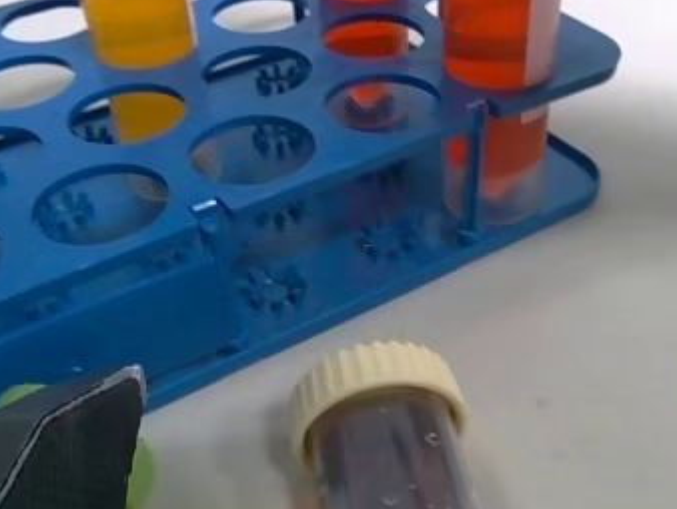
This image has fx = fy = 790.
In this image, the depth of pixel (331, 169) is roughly 17.8 centimeters.
